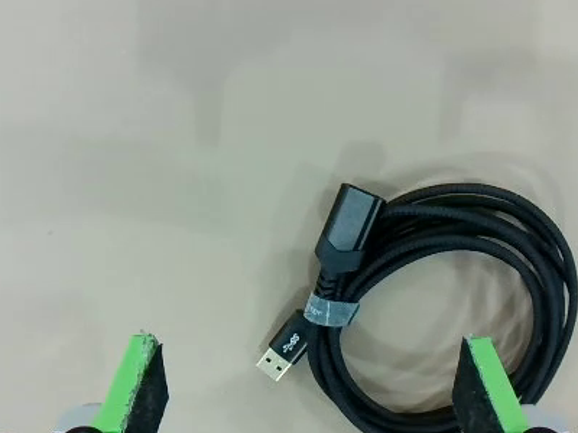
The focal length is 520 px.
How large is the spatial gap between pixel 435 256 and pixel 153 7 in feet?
0.511

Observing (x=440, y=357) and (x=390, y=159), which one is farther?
(x=440, y=357)

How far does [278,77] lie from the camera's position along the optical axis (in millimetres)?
198

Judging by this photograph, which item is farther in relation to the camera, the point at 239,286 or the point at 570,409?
the point at 570,409

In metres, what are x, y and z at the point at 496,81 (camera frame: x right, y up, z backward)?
(0.085, 0.055, -0.198)

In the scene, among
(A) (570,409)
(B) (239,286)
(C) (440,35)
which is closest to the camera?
(C) (440,35)

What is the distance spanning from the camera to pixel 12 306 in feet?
0.746

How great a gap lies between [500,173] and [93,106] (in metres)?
0.172

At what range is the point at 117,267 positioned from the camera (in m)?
0.221

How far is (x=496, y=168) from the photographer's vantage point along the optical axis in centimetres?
20.9

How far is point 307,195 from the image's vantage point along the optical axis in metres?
0.212

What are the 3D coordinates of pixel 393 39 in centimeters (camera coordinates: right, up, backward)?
(4.1, 6.9, -19.4)

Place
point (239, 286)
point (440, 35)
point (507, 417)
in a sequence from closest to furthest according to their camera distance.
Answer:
point (507, 417) → point (440, 35) → point (239, 286)

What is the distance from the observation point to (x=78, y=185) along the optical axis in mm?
210

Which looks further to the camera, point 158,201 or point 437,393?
point 437,393

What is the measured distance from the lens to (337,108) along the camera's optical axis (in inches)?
7.95

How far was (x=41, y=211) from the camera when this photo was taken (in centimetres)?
21.3

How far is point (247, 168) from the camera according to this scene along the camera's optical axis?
209 mm

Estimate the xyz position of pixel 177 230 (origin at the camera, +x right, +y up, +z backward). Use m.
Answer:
(-0.047, -0.006, -0.216)

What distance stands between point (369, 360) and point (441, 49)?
5.53 inches

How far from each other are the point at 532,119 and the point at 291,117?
10.2 cm

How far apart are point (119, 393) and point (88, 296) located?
12.8cm

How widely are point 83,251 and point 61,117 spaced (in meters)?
0.060
